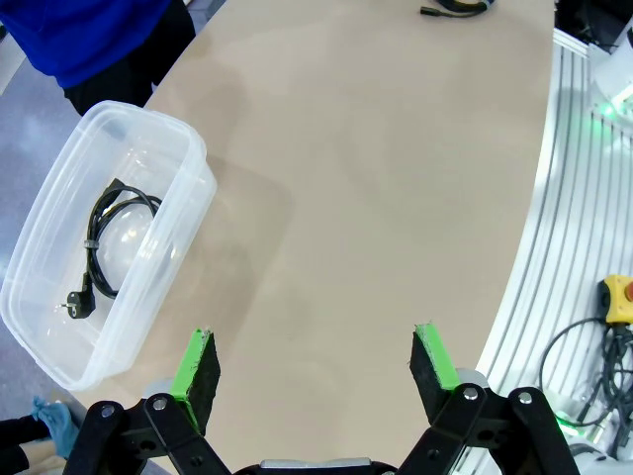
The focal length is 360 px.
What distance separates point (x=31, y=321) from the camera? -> 374 millimeters.
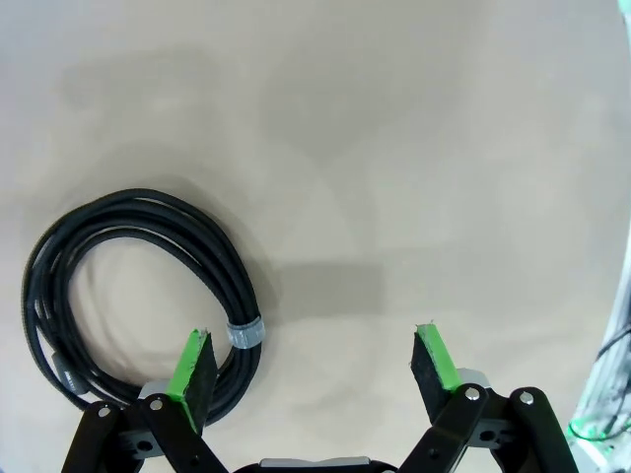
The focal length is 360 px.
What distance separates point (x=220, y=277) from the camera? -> 155 millimeters.
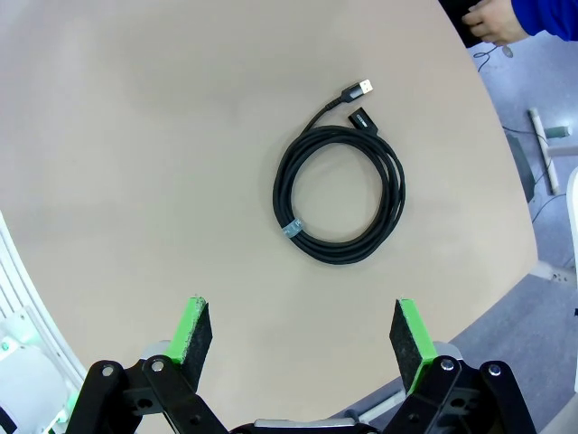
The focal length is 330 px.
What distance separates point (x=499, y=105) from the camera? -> 1338 millimeters.
